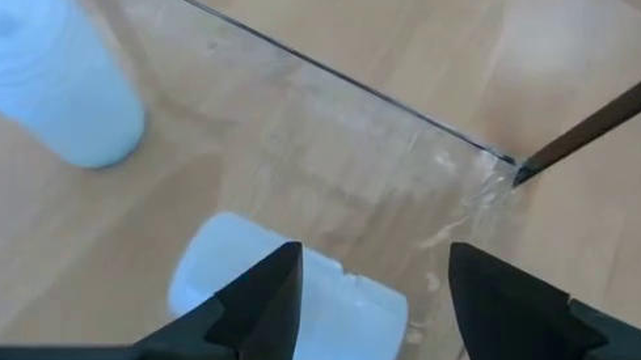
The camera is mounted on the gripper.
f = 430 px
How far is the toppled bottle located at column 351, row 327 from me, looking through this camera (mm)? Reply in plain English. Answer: Around 112 mm.
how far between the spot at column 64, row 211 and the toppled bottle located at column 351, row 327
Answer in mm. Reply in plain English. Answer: Close to 101 mm.
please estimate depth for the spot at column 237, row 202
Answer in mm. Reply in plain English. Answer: 149 mm or so.
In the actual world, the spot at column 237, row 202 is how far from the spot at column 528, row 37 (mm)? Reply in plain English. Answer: approx 199 mm
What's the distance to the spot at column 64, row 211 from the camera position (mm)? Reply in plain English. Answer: That's 141 mm.
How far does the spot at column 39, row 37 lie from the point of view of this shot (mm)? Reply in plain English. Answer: Somewhere near 100 mm.
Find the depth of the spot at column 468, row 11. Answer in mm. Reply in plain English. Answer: Maybe 247 mm.
